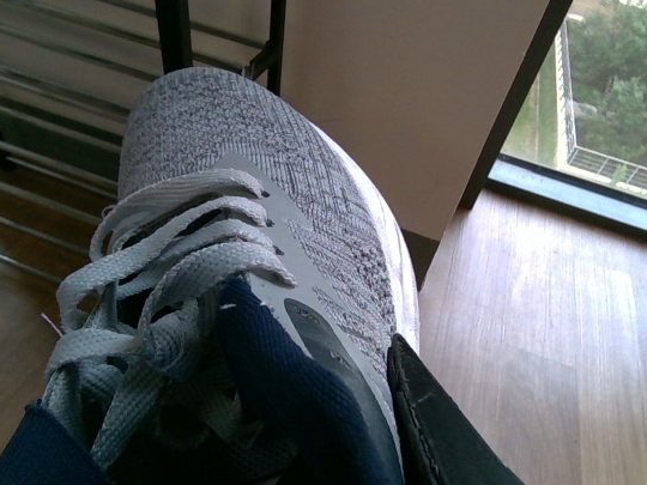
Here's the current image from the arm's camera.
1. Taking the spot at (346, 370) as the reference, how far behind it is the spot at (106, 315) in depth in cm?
about 2.5cm
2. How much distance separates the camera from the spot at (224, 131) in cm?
about 15.5cm
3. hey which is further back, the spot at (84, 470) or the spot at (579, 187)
the spot at (579, 187)
